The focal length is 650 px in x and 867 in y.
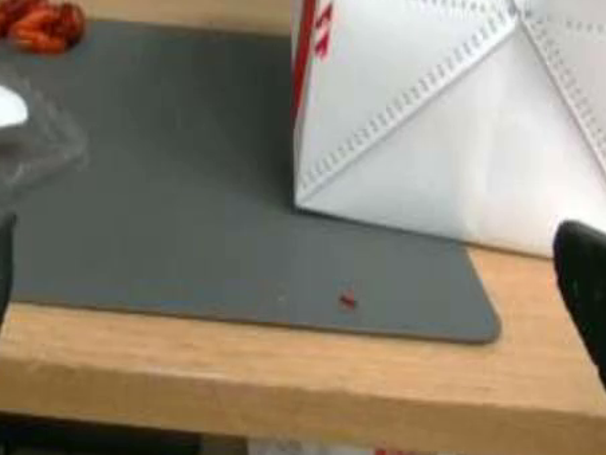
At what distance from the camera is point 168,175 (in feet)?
1.277

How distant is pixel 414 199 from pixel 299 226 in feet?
0.211

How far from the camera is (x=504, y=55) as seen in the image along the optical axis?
343mm

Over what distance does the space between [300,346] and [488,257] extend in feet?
0.444

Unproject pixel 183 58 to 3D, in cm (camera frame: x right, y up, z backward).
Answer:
(-10.7, 11.3, -56.8)

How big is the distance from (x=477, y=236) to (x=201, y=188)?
158 mm

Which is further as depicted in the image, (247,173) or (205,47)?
(205,47)

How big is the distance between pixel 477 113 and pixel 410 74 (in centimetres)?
3.9

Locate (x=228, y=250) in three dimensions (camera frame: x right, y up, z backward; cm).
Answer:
(-3.9, -0.9, -33.4)

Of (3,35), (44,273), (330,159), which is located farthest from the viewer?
(3,35)

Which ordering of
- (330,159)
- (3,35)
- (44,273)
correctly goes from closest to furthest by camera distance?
1. (44,273)
2. (330,159)
3. (3,35)

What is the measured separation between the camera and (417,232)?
37.6cm

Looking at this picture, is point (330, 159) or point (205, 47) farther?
point (205, 47)

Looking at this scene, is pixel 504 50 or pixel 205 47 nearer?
pixel 504 50

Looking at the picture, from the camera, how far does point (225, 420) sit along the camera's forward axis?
0.883ft

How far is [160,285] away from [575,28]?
0.225m

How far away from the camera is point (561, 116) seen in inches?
13.86

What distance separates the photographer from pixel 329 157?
0.360 meters

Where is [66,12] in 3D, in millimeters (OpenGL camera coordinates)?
(-208, 141, -548)

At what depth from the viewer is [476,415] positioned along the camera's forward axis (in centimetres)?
27.6

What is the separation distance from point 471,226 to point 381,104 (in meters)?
0.074

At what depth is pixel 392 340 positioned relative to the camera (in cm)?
29.9

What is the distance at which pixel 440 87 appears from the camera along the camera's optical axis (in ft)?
1.140
